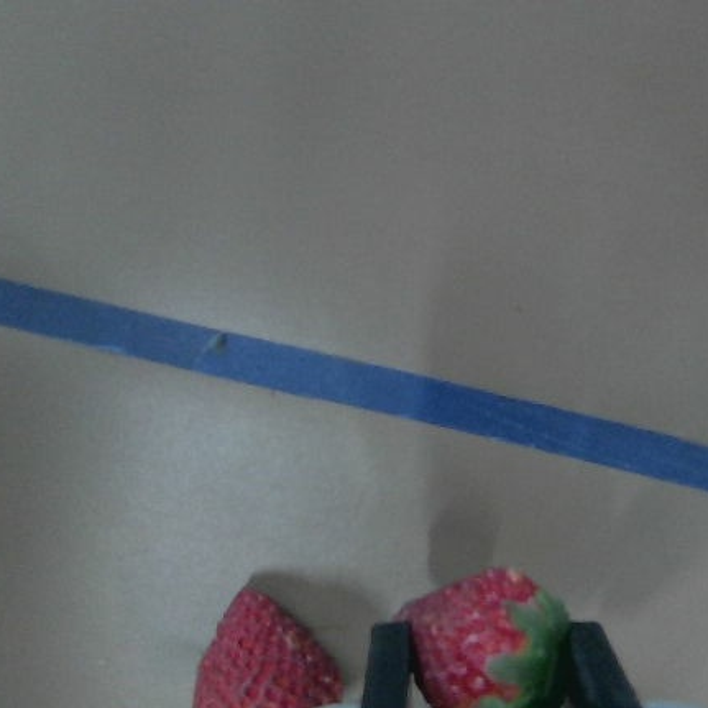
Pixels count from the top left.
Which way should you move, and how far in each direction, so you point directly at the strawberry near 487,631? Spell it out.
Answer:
left: two millimetres / up: eighteen millimetres
